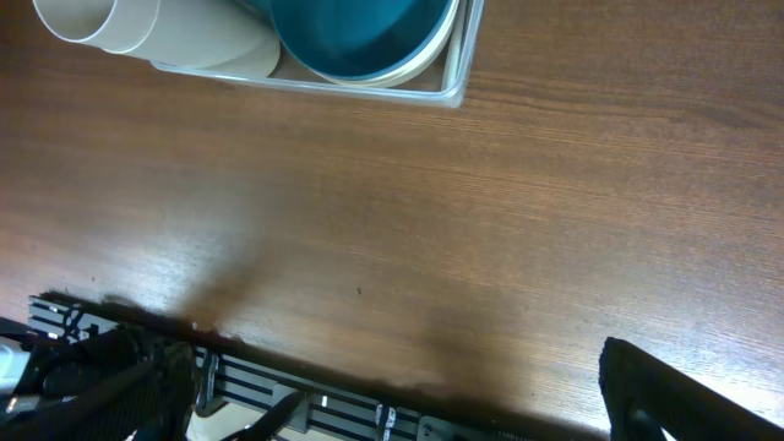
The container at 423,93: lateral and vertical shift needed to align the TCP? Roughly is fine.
For the TCP to aim directly at the container at 423,93, the required in-plane correction is 0.03 m to the right and 0.03 m up.
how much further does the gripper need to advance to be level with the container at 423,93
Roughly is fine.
The forward distance from the fingertips along the gripper's axis to the container at 423,93 is 0.25 m.
